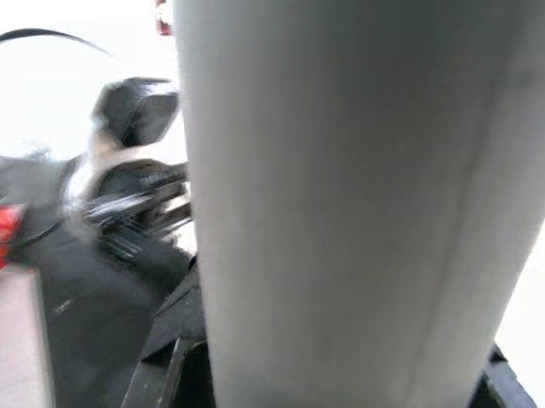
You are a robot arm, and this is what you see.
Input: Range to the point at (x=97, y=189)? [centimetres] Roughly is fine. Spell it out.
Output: nineteen centimetres
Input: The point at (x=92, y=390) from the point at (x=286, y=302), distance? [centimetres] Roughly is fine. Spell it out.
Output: twenty-three centimetres
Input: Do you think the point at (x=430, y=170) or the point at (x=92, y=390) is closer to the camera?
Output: the point at (x=430, y=170)
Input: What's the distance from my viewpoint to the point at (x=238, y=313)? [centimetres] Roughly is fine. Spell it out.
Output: six centimetres
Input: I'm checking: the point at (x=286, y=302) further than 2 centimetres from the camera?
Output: yes
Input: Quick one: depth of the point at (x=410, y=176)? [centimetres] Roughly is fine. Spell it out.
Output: five centimetres
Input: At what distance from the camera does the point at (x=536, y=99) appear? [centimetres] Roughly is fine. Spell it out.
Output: five centimetres
